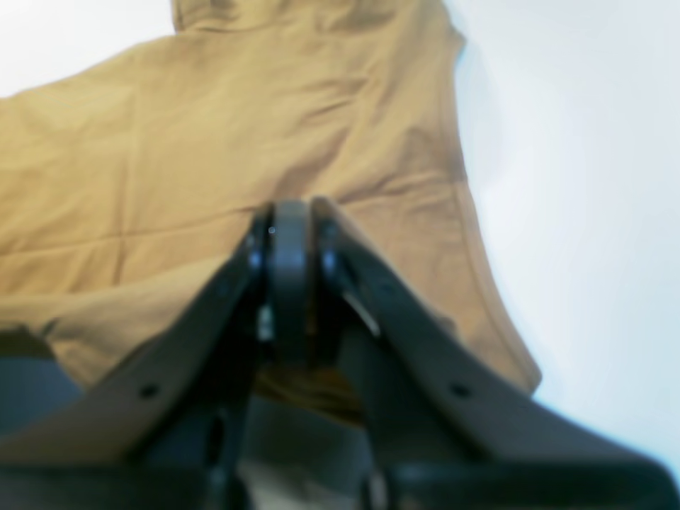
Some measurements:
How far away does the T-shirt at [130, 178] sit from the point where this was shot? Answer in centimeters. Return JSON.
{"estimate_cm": 29.6}
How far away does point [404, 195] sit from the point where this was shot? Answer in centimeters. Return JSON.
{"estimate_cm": 24.6}
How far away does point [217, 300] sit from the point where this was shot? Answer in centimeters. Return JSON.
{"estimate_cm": 7.8}
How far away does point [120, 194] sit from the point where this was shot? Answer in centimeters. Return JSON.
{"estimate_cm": 29.4}
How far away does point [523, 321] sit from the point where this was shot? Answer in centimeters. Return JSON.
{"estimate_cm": 21.1}
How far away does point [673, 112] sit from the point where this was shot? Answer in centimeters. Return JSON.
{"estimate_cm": 23.2}
